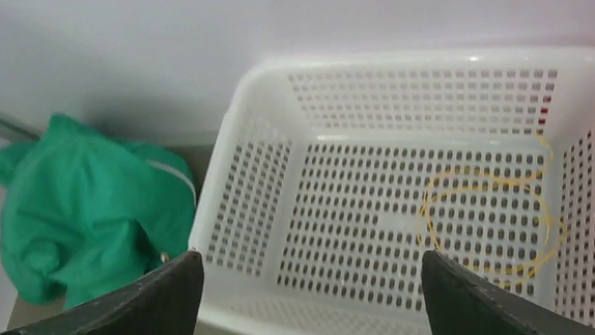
how much do we shift the wrist sideways to center the fingers on the green cloth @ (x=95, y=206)
(Unit: centimetres) No need to be exact. Write numbers in words.
Answer: twenty-three centimetres left
How much more must the gripper move forward for its fingers to be level with the green cloth? (Unit: centimetres) No need to be exact. Write numbers in words.
Answer: nineteen centimetres
